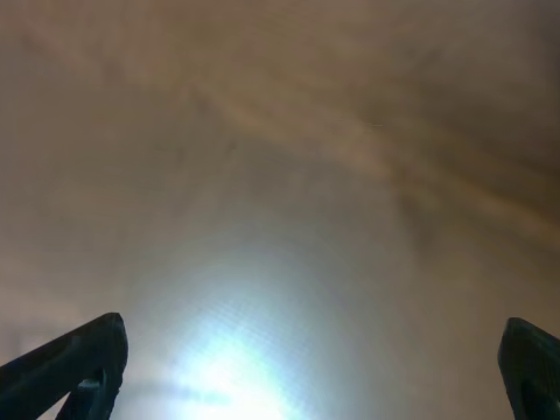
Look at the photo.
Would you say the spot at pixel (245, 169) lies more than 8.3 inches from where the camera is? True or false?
true
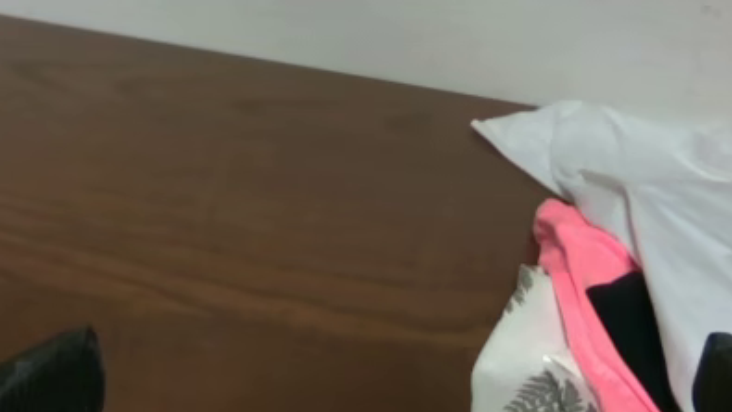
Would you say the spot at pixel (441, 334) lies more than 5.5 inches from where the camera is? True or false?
true
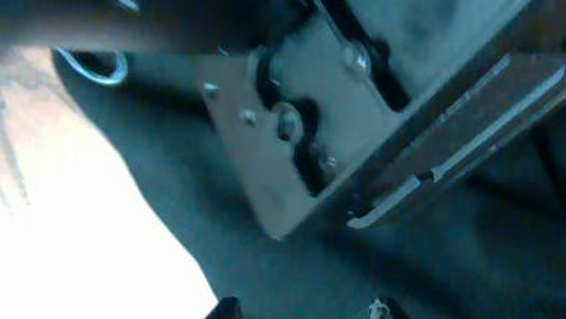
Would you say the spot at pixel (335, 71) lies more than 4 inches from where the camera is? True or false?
false
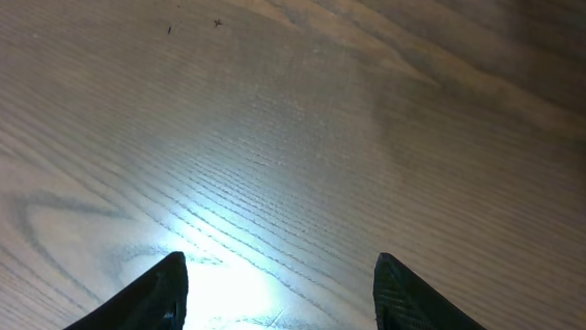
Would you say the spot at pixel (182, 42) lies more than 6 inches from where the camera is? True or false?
true
